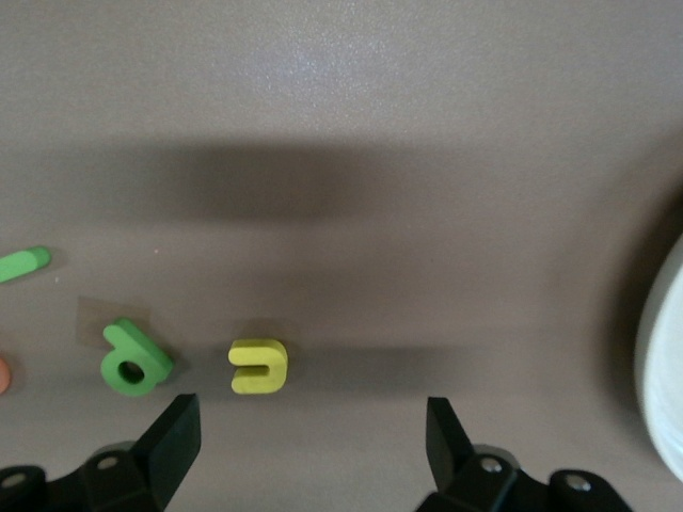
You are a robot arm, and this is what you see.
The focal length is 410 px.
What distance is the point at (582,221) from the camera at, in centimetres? 17.1 cm
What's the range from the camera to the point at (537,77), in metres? 0.154 m
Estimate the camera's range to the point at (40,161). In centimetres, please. 15.4 cm
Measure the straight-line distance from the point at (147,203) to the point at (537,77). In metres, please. 0.157 m
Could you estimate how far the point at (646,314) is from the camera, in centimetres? 16.1 cm
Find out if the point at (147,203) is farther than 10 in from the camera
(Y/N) N
